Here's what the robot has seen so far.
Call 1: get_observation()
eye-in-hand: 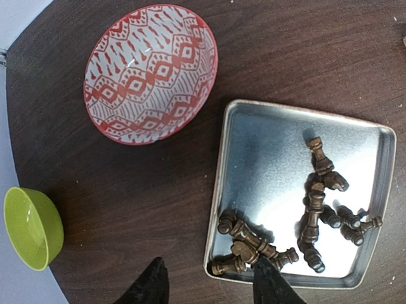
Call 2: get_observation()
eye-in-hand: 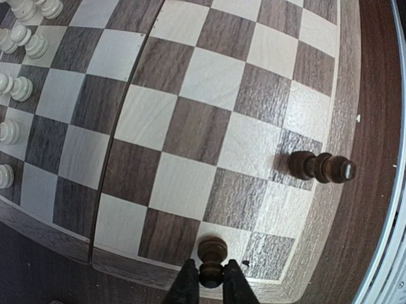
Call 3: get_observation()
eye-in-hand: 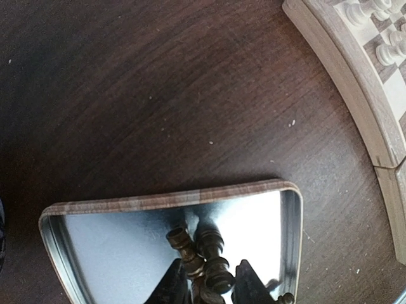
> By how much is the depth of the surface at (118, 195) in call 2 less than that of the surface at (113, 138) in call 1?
4.5 centimeters
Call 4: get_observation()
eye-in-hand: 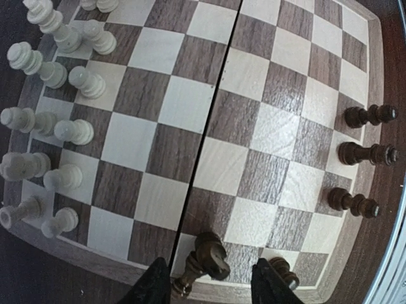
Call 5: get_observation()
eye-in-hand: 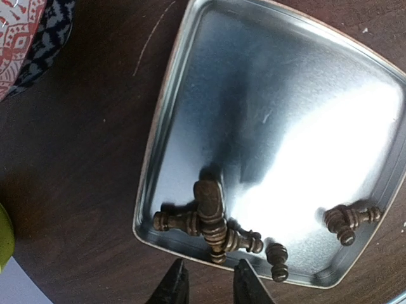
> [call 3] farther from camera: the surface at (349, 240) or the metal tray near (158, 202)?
The surface at (349, 240)
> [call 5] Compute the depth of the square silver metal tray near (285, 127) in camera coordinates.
11.9 centimeters
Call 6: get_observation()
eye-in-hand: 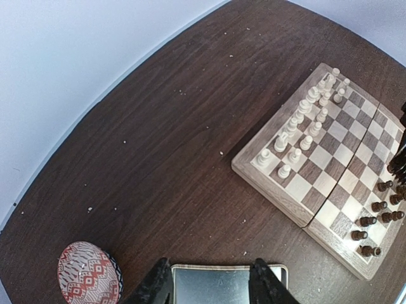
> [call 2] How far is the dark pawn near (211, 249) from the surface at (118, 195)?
5.7 centimeters
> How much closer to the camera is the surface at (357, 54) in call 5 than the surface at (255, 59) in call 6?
31.1 centimeters
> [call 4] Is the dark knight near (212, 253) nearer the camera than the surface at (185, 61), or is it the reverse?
The dark knight near (212, 253)
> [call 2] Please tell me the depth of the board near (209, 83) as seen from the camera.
11.0 centimeters
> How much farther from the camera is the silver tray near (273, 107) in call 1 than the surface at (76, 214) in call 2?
7.1 centimeters
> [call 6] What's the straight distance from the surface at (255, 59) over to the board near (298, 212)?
31.5 centimeters
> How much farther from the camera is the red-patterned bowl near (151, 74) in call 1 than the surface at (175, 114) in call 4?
6.9 centimeters
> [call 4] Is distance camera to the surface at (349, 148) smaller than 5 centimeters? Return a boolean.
False
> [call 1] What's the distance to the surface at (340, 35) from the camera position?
16.6 centimeters
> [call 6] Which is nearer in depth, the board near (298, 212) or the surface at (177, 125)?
The board near (298, 212)
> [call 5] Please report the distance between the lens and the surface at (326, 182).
12.5 centimeters
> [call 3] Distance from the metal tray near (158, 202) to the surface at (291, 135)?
9.0 centimeters
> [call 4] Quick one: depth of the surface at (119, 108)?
12.1 centimeters
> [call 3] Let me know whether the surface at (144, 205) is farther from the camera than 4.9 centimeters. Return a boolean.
True
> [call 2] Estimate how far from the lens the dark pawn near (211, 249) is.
10.4 centimeters
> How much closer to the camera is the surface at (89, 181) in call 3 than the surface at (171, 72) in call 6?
30.5 centimeters
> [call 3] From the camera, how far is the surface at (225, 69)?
12.1 centimeters
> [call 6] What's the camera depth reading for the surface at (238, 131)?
35.4 centimeters
